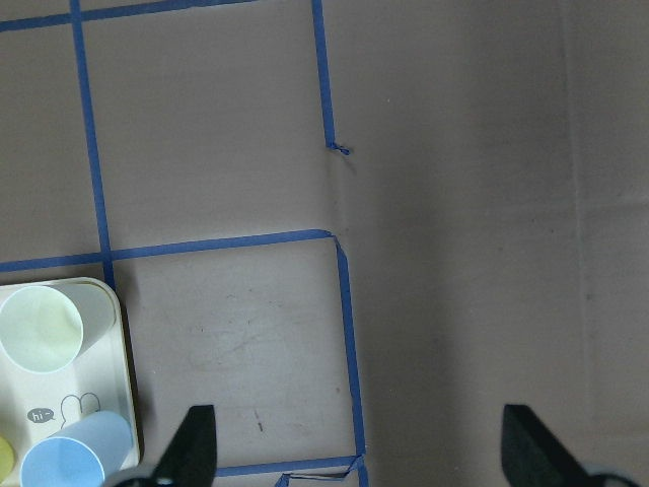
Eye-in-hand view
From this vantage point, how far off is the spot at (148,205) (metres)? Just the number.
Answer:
0.481
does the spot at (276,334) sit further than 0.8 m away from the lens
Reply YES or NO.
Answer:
NO
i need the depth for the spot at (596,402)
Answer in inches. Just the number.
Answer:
19.1
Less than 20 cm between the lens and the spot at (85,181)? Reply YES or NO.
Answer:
NO
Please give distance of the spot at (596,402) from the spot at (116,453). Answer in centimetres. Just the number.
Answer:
48.1
